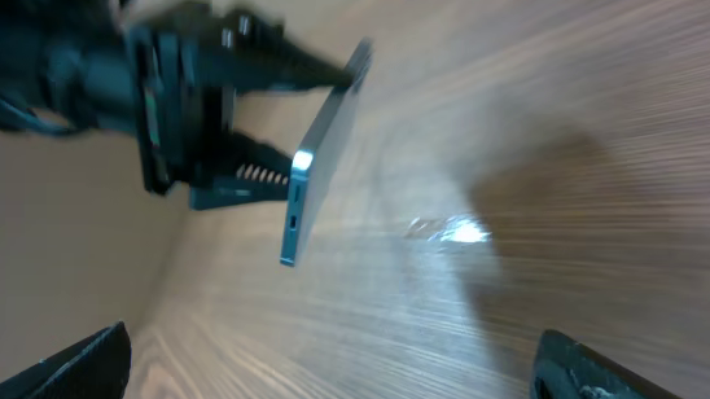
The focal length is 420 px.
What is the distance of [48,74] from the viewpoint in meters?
0.201

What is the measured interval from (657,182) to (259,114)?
0.651m

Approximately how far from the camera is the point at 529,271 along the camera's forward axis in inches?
9.20

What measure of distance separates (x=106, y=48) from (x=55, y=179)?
681mm

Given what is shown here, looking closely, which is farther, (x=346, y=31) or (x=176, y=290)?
(x=176, y=290)

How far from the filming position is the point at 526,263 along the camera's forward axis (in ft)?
0.777

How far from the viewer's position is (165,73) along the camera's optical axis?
0.183 meters

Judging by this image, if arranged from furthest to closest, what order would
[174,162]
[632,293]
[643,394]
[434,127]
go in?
[434,127] > [174,162] > [632,293] > [643,394]

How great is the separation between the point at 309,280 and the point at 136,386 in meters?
0.472

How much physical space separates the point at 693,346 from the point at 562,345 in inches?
4.90

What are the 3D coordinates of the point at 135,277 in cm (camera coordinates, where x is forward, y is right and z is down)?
(79.8, -43.0, 15.4)

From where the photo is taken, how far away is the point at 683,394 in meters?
0.166

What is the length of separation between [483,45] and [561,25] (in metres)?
0.066

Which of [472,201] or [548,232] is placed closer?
[548,232]

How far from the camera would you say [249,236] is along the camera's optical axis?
1.835ft

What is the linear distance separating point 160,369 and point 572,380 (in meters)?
0.665

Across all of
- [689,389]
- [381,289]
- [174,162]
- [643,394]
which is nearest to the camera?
[643,394]

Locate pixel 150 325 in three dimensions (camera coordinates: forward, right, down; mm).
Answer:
(743, -371, 230)

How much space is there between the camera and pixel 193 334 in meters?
0.568

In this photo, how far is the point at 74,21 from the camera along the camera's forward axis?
0.686 feet

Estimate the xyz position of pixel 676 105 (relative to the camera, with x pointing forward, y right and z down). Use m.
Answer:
(0.210, 0.156, -0.046)

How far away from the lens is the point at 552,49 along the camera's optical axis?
0.286 m

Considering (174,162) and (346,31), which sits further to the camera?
(346,31)
